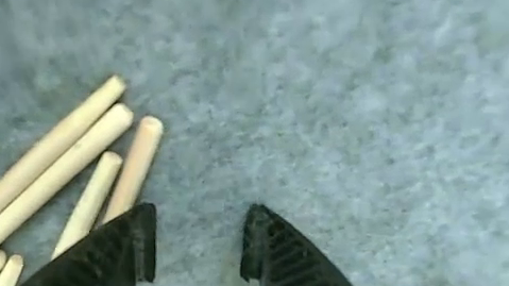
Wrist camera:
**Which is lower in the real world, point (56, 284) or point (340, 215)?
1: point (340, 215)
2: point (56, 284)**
1

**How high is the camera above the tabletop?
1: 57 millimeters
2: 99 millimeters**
2

